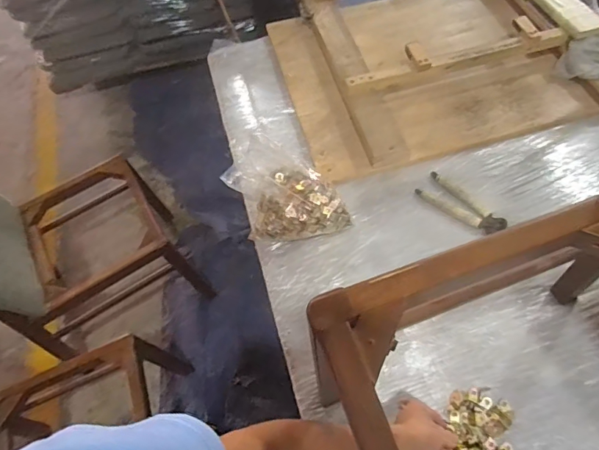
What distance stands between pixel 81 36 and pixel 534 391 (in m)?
2.334

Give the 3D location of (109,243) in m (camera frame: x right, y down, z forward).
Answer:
(-0.787, 0.073, 1.923)

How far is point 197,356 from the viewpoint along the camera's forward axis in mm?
1590

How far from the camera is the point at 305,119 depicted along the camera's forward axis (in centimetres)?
104.8

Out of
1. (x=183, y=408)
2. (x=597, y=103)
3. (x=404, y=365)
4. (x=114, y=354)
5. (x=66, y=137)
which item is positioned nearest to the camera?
(x=404, y=365)

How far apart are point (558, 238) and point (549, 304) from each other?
43.8 cm

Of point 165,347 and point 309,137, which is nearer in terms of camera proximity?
point 309,137

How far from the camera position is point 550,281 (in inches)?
31.51

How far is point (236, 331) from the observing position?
1588 mm

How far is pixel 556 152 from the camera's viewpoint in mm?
933

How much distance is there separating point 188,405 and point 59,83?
1.699 m

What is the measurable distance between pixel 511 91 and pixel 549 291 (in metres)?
0.525

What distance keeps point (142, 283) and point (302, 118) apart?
79.3 centimetres

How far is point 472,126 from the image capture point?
0.990m

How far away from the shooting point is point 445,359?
756mm

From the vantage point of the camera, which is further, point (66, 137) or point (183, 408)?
point (66, 137)

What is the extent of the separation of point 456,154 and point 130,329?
1299mm

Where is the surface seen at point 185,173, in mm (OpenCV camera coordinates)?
(-490, -230, 1947)

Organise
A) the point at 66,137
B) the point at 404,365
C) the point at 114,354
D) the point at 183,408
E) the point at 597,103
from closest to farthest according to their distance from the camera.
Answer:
the point at 404,365 → the point at 597,103 → the point at 114,354 → the point at 183,408 → the point at 66,137

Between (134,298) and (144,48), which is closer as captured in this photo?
(134,298)

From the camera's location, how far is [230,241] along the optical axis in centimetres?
172.5

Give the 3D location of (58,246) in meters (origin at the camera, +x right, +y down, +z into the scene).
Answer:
(-0.956, 0.081, 1.857)

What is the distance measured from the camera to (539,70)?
41.41 inches
